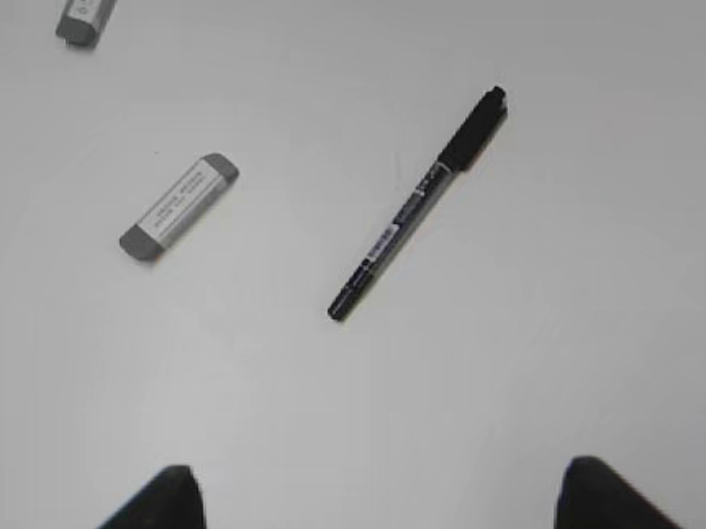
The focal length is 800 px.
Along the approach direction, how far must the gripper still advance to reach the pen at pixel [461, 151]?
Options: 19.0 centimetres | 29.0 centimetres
29.0 centimetres
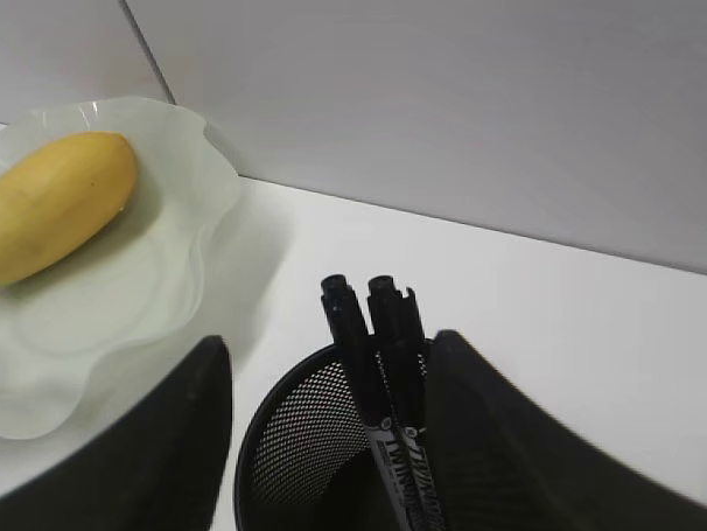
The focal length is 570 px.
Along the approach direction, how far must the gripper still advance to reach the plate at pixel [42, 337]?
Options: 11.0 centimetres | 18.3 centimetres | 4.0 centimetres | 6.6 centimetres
18.3 centimetres
